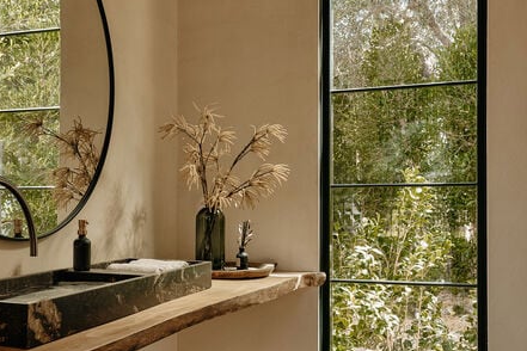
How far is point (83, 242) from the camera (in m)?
2.27
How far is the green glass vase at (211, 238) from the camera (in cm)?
287.3
